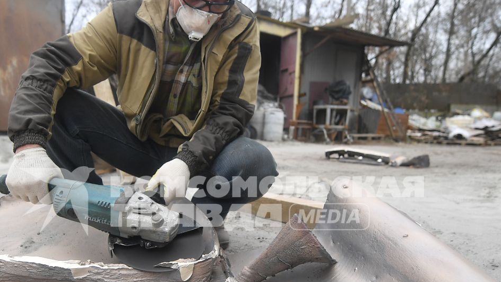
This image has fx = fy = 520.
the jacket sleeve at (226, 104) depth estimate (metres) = 1.53
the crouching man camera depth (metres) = 1.50
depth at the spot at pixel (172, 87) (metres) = 1.51
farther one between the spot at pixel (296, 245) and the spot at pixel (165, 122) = spot at pixel (165, 122)
